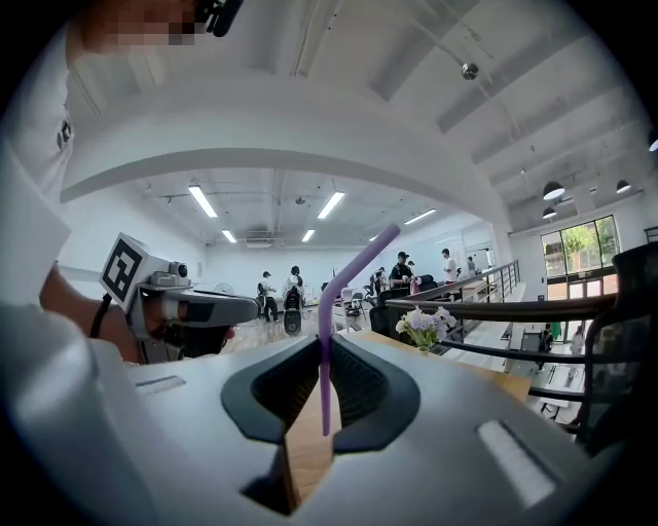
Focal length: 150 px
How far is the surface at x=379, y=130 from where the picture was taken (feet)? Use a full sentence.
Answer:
Measured from the camera, the surface at x=379, y=130 is 4.5 feet away.
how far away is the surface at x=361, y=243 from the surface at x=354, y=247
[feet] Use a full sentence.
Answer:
From the surface at x=354, y=247 to the surface at x=361, y=243 it is 1.1 feet.
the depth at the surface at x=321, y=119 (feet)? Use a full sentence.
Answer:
The range from the camera to the surface at x=321, y=119 is 3.7 feet.
